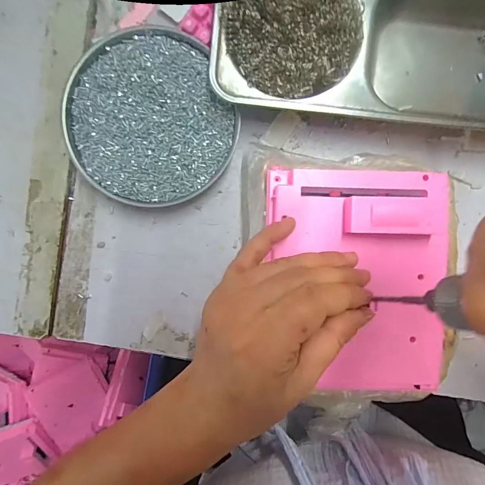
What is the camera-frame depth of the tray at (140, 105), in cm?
27.7
